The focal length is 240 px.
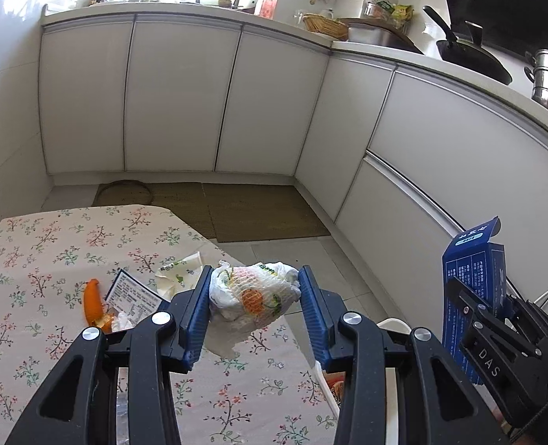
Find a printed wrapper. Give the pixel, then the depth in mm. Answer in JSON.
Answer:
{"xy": [133, 297], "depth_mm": 281}

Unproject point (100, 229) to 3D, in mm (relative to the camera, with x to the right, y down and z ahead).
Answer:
(-328, 17, 375)

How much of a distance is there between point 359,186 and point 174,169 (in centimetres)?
75.0

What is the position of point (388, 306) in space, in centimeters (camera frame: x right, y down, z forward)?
(39.1, 28.6, 72.8)

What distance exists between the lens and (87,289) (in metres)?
0.264

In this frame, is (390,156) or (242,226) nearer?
(390,156)

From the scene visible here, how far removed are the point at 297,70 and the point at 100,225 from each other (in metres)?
0.914

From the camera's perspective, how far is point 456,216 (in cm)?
48.6

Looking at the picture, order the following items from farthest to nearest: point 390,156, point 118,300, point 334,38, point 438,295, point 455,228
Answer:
point 334,38, point 390,156, point 438,295, point 455,228, point 118,300

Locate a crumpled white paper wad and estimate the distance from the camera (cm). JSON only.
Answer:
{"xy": [251, 299], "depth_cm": 10.0}

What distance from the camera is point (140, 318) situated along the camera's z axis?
0.269 metres

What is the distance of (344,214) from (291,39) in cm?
73.4

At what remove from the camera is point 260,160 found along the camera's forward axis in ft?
3.584

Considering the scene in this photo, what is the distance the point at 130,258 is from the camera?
0.355 meters

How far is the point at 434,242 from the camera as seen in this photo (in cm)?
55.0

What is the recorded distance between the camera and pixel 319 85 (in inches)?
36.94

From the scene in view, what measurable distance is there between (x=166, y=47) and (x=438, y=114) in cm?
89.7

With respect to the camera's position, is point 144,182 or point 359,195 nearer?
point 359,195

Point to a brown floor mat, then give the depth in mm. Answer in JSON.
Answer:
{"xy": [251, 212], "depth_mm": 1015}

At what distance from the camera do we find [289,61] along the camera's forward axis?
82.9cm

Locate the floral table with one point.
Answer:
(43, 255)
